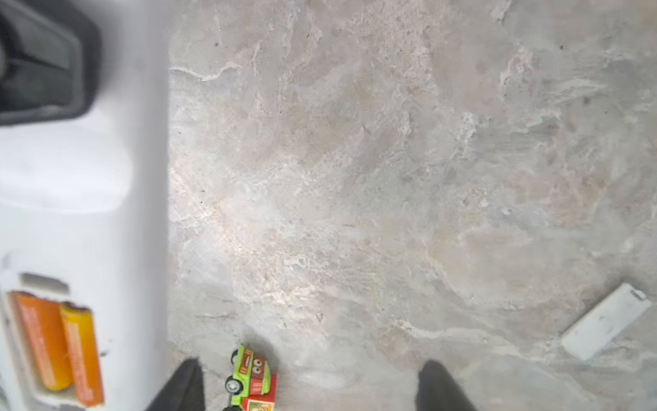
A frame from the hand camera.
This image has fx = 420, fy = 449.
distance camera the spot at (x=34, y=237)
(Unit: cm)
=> 9.2 cm
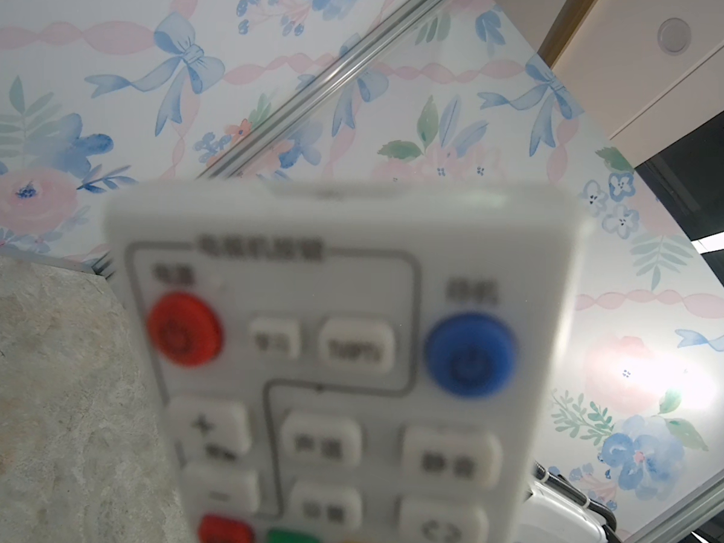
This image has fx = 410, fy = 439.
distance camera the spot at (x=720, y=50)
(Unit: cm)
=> 167.8 cm
